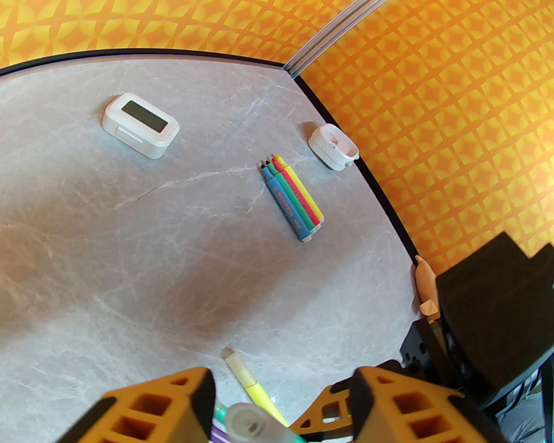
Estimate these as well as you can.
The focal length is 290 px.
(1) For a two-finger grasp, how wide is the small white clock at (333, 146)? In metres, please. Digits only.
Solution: 0.093
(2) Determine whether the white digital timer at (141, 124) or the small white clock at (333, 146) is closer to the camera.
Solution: white digital timer
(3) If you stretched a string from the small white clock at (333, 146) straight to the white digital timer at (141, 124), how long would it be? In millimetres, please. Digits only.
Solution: 335
